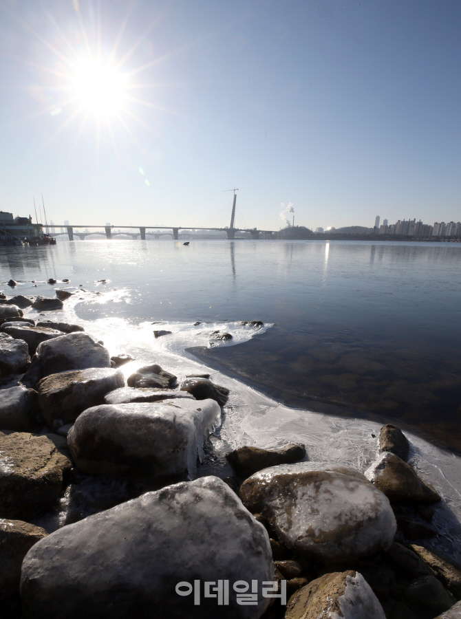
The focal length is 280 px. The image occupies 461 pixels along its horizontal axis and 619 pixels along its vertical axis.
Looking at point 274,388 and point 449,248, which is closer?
point 274,388

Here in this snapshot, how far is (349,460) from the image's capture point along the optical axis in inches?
142

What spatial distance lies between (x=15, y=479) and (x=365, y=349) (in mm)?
7420

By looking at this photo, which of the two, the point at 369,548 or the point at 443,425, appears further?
the point at 443,425

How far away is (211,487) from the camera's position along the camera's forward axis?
2201 millimetres

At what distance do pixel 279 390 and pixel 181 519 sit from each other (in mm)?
3726

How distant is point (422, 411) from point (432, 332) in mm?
5118

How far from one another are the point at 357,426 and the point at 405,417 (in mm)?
981

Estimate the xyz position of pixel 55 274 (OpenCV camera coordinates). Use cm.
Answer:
(-1332, -264, 2161)

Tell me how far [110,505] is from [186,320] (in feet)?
23.7

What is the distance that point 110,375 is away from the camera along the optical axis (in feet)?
13.4

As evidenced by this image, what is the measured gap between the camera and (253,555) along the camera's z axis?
1867 millimetres

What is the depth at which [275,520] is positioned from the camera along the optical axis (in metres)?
2.49

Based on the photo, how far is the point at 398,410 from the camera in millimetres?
4859

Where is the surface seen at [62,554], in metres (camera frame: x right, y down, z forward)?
(-1.04, 1.52, 1.76)

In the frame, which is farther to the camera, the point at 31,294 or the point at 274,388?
the point at 31,294

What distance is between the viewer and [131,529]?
1880 mm

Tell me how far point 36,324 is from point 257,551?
28.7 ft

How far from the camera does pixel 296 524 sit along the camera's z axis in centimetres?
238

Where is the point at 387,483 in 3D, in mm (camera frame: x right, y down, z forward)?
(1642, 1822, 2980)

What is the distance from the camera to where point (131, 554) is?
1760 millimetres

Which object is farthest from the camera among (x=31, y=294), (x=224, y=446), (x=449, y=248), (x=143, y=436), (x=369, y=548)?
(x=449, y=248)

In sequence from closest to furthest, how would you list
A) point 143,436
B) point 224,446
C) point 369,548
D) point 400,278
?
1. point 369,548
2. point 143,436
3. point 224,446
4. point 400,278
